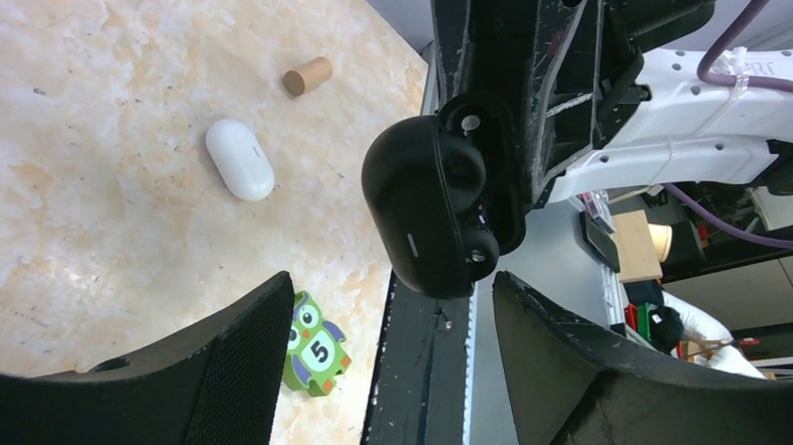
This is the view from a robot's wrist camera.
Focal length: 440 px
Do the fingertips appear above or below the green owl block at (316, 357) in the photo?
above
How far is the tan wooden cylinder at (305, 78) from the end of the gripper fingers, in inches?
12.3 in
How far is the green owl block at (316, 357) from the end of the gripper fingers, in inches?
7.8 in
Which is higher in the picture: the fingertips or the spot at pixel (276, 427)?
the fingertips
